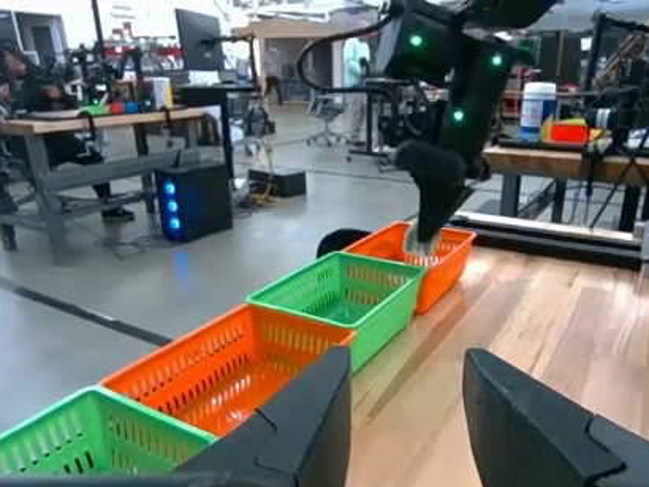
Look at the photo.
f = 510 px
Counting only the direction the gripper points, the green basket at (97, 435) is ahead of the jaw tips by 17.3cm.
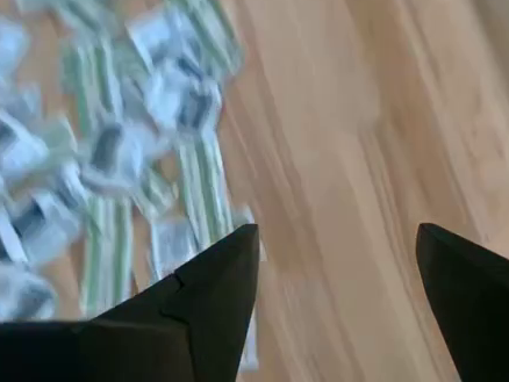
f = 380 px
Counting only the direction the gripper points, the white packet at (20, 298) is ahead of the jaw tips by 13.1cm.
